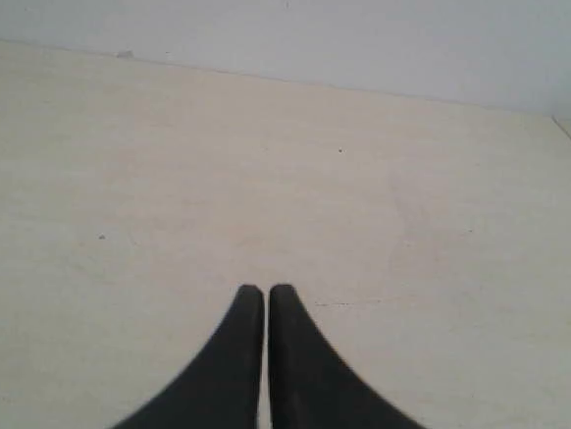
* **pixel (317, 219) z distance from camera:** 420 mm
* **pixel (229, 4) z-depth:** 597 mm
* **range to pixel (89, 120):** 506 mm
* **spatial distance pixel (521, 15) to pixel (89, 120):** 520 mm
* **nearer the camera, pixel (345, 241) or pixel (521, 15):** pixel (345, 241)
* **3D distance between pixel (515, 8) and pixel (345, 241):** 397 mm
